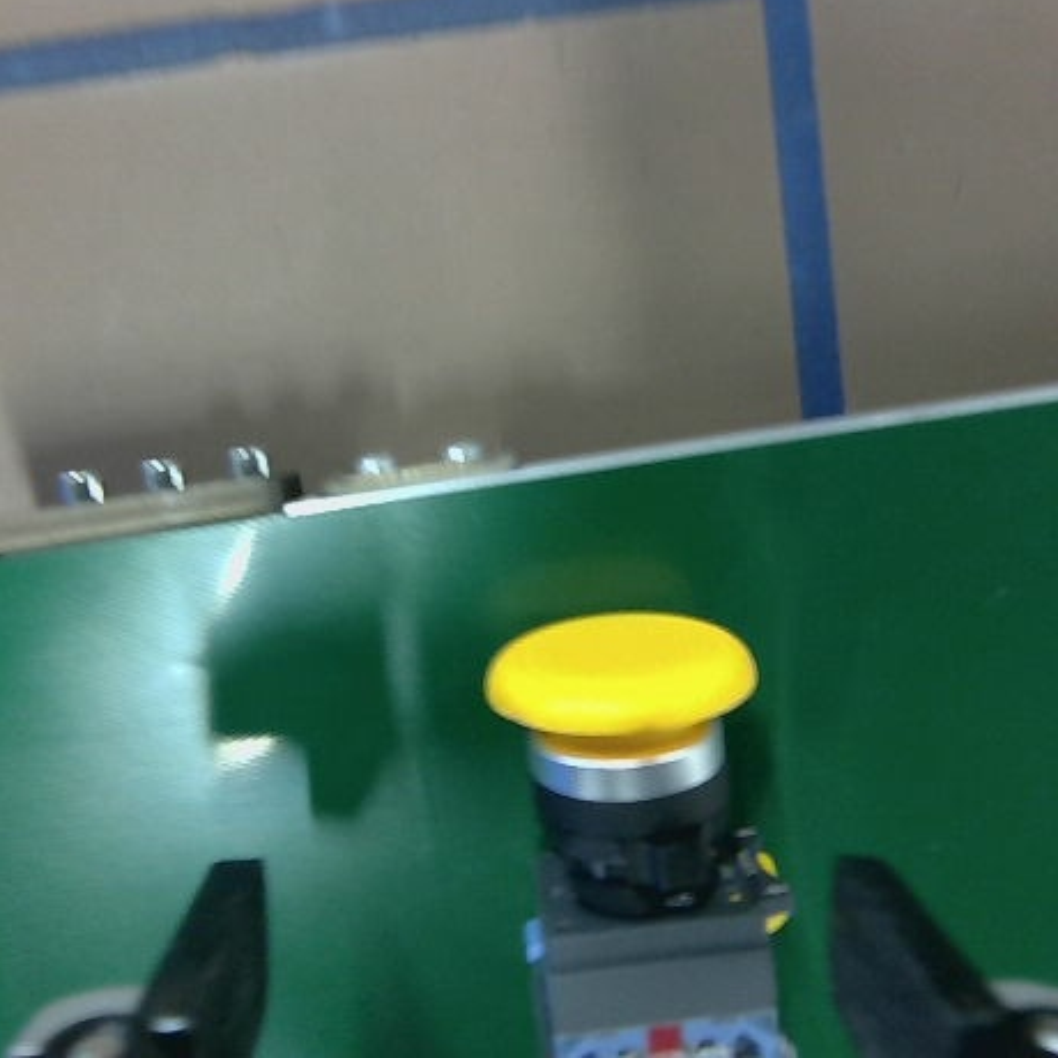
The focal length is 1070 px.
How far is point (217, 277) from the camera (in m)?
0.239
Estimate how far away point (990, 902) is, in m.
0.184
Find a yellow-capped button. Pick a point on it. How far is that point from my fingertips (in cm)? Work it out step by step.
Where the fingertips would meet: pixel (560, 892), depth ≈ 16.0 cm
Yellow-capped button: pixel (647, 677), depth ≈ 16.4 cm
Ahead = object depth − fingertip depth = 16.4 − 16.0 = 0.4 cm
Right of the fingertips ≈ 1.4 cm
Down from the fingertips ≈ -3.2 cm
Distance = √(ahead² + right² + down²) = √(0.4² + 1.4² + (-3.2)²) = 3.5 cm
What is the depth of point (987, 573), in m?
0.178
